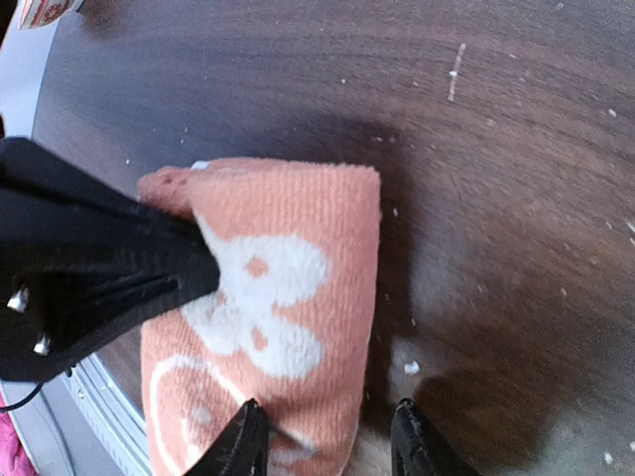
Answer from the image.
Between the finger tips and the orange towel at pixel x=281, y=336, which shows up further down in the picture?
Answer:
the finger tips
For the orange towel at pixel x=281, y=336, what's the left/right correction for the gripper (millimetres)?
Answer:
12 millimetres to the left
